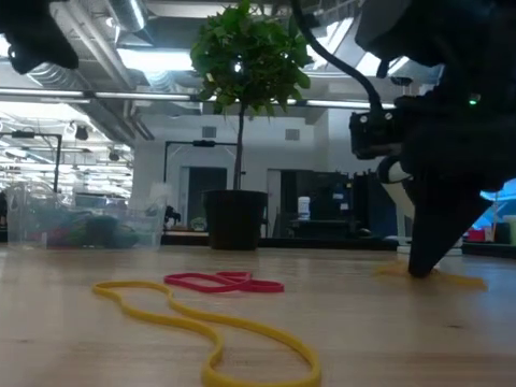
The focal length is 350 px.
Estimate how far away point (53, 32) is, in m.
0.381
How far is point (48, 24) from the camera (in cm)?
38.1
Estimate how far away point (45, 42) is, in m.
0.377
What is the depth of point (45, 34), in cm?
37.7
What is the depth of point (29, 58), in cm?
46.7
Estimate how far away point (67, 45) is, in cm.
38.7
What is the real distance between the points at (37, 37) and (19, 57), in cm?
11.2
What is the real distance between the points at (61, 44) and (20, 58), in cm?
12.1
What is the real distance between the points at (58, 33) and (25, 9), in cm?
3.8
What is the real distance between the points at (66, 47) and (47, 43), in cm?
1.8
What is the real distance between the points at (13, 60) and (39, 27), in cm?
8.7
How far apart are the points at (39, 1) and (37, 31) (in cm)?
3.3
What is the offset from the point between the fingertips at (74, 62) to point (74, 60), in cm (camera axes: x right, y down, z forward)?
0.3, 0.0, -0.6
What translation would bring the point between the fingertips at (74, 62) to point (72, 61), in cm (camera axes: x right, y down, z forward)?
0.1, 0.2, -0.7
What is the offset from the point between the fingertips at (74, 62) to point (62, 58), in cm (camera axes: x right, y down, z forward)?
-0.9, -0.2, -0.9
